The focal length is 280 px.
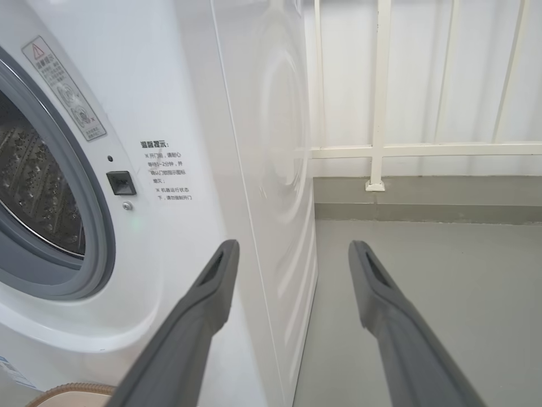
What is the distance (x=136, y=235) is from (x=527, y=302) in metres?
0.875

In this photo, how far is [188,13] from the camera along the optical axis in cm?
17.9

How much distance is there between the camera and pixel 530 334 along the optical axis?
54.8 cm

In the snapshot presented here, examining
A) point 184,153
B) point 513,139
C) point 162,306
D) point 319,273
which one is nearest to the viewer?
point 184,153

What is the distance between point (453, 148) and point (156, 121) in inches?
45.32

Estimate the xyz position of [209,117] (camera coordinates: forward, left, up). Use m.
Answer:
(0.205, 0.044, 0.061)

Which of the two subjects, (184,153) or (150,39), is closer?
(150,39)

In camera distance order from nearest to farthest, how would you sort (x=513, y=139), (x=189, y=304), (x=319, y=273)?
(x=189, y=304)
(x=319, y=273)
(x=513, y=139)

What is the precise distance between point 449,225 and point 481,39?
2.200 ft

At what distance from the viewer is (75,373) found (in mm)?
446

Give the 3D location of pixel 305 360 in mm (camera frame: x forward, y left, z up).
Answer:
(575, -74, -342)

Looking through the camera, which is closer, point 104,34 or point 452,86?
point 104,34

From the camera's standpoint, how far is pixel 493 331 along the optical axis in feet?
1.866

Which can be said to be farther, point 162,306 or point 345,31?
point 345,31

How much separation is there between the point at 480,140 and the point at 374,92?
0.469m

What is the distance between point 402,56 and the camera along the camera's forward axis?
1.062 m

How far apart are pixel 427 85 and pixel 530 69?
34.3 cm

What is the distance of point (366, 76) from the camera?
1113 millimetres

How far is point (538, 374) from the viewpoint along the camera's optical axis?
1.533 feet

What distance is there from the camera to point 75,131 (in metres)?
0.246

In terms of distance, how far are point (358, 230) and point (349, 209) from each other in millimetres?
102

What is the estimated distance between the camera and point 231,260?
97 millimetres

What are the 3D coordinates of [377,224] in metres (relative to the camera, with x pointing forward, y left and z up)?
(1.061, -0.416, -0.081)
